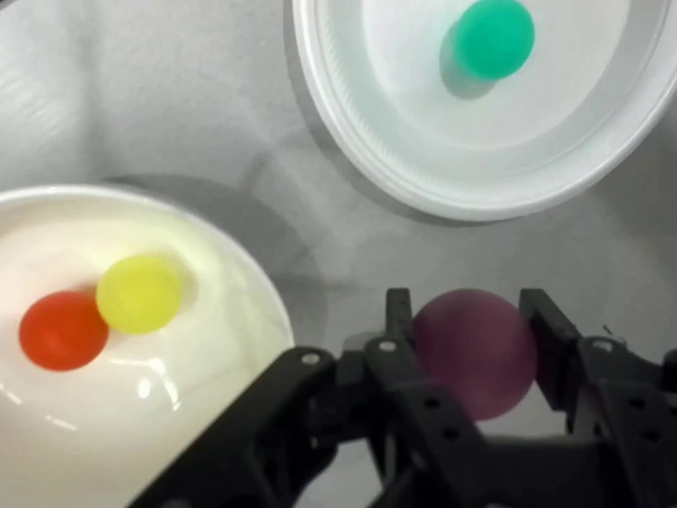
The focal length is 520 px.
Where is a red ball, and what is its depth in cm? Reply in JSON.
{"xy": [62, 325], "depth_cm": 24.5}
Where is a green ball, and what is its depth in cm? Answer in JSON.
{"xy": [494, 29], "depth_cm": 25.6}
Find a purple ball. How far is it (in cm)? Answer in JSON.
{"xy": [475, 348], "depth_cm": 14.4}
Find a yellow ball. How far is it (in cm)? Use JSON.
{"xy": [140, 288], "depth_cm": 24.8}
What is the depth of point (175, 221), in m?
0.259
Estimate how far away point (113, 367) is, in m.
0.291
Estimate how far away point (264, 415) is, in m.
0.100
